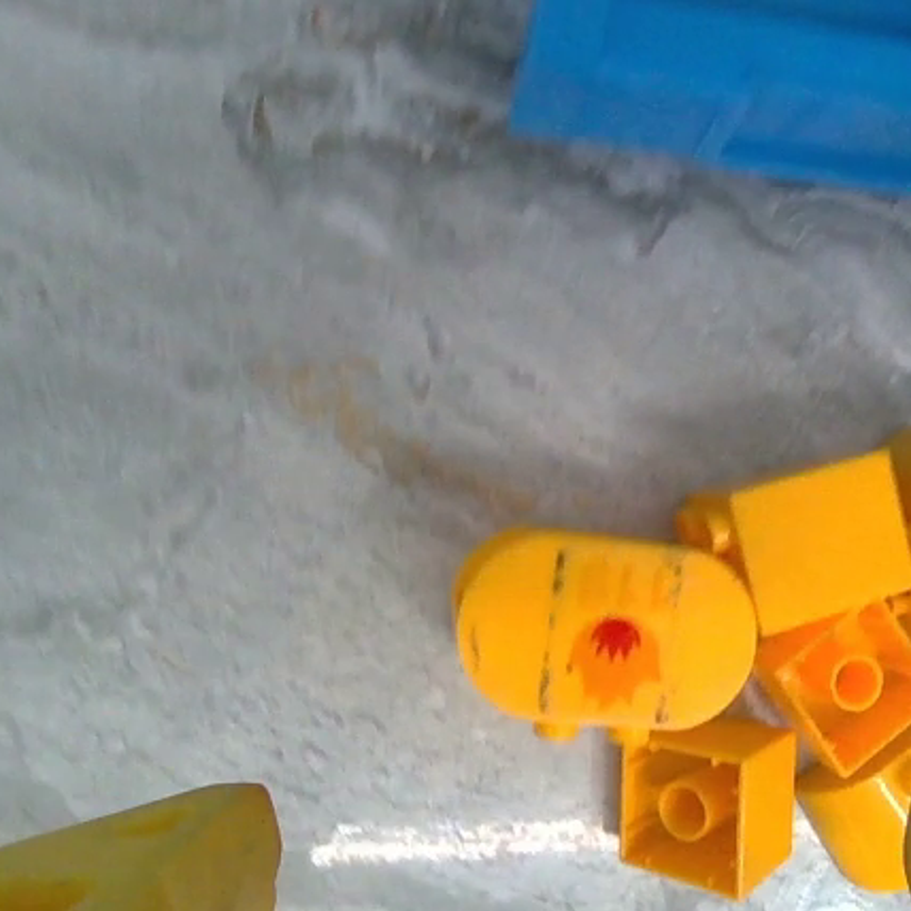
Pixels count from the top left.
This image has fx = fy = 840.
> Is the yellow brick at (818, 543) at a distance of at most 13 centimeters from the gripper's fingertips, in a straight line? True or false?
true
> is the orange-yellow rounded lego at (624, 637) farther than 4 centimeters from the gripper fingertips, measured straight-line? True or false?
true
